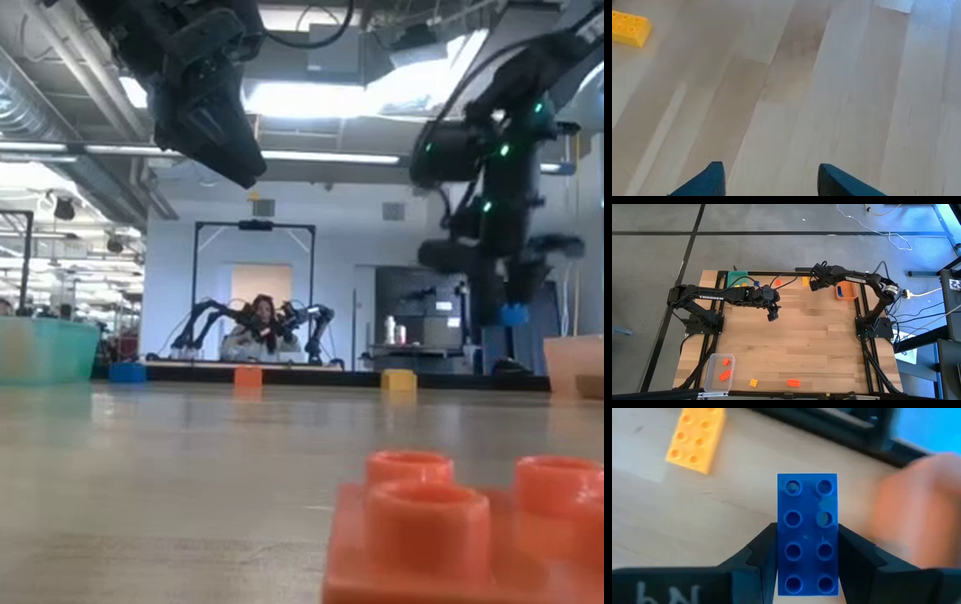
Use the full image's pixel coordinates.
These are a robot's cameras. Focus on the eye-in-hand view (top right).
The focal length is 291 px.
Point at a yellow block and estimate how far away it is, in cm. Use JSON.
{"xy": [621, 28], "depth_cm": 35.5}
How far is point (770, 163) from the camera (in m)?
0.297
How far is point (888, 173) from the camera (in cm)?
28.4
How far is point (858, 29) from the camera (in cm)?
35.5
